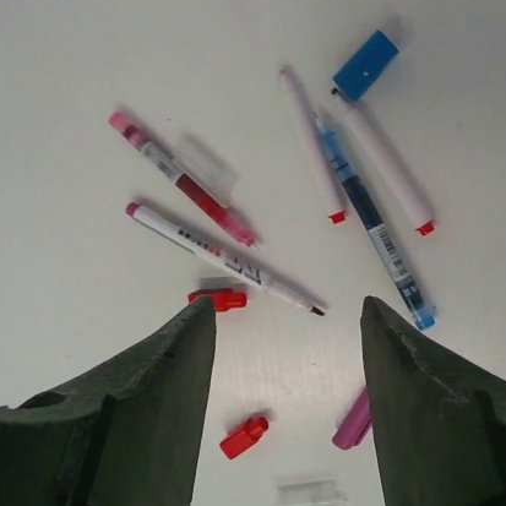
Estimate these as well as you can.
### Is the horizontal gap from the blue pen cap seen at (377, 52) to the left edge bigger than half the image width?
Yes

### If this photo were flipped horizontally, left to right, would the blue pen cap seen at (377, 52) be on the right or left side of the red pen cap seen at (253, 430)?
Left

